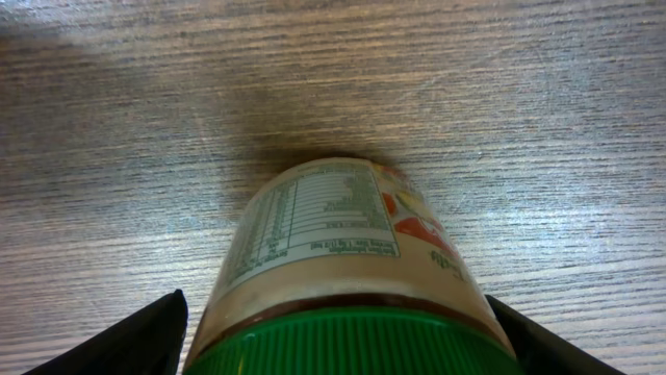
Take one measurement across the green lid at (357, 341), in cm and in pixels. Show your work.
Actual span ≈ 4.6 cm
Endpoints: (222, 341), (493, 341)
Span in the image = 493 - 222 = 271 px
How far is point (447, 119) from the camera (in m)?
0.10
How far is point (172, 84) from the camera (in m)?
0.09
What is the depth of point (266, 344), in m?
0.05
